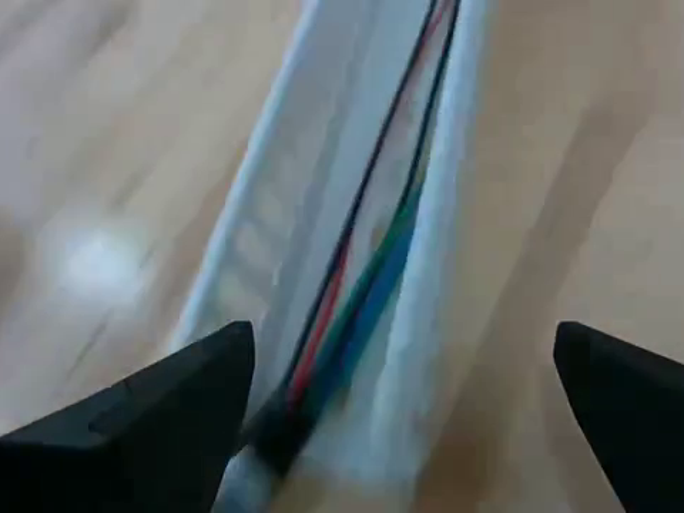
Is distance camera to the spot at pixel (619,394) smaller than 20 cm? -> yep
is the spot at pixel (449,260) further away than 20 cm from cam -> nope
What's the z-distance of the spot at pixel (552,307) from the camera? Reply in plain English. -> It's 13.8 cm away.
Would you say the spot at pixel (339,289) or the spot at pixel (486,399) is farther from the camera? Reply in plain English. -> The spot at pixel (339,289) is further away.
